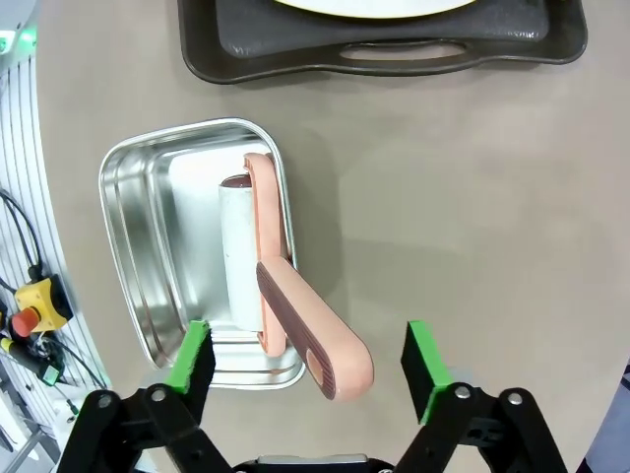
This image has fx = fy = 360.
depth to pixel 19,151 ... 411 mm
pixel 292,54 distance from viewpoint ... 218 mm
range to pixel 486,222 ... 251 mm
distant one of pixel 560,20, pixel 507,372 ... pixel 507,372
